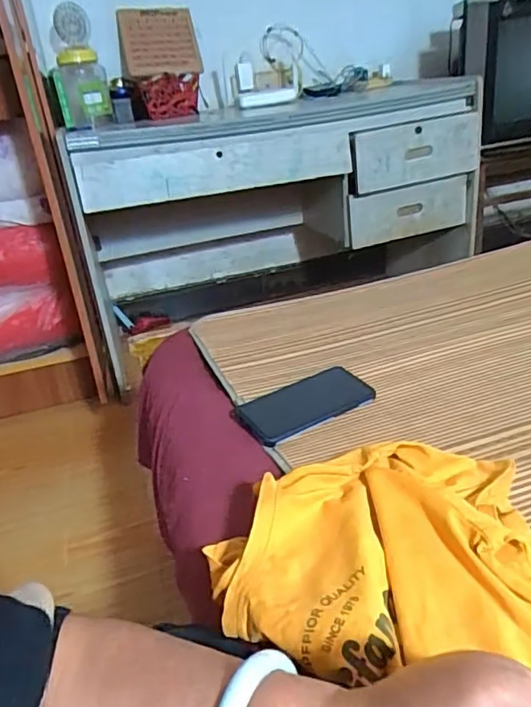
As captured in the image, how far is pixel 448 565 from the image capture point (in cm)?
40.2

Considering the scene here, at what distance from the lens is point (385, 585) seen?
0.398 meters

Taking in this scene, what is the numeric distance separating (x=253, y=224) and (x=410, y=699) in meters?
1.850

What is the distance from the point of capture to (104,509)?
1.230 m

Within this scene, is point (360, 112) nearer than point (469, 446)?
No

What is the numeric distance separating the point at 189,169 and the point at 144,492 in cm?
81.2

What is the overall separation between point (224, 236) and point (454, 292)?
1216mm

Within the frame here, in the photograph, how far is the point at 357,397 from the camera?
665 mm

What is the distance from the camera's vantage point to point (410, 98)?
4.879ft

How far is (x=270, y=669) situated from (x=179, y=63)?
5.851ft

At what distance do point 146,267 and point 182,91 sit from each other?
0.612 meters

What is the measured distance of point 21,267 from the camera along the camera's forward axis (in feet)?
4.924

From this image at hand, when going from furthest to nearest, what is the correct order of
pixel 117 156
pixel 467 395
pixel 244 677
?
pixel 117 156 → pixel 467 395 → pixel 244 677

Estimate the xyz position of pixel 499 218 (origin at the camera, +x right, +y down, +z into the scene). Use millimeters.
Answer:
(946, -549, 2272)

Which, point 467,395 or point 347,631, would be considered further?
point 467,395

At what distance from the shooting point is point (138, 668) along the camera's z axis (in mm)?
306

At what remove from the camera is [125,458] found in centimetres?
137.1

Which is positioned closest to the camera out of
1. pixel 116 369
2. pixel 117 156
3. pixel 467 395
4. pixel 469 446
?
pixel 469 446

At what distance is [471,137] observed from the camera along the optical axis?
154.3 cm

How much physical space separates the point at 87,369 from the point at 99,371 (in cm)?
3.4

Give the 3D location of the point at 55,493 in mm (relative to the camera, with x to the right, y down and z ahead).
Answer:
(-489, 328, 1311)

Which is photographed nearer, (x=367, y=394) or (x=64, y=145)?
(x=367, y=394)

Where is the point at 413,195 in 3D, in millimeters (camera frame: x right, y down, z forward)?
(419, -446, 1584)
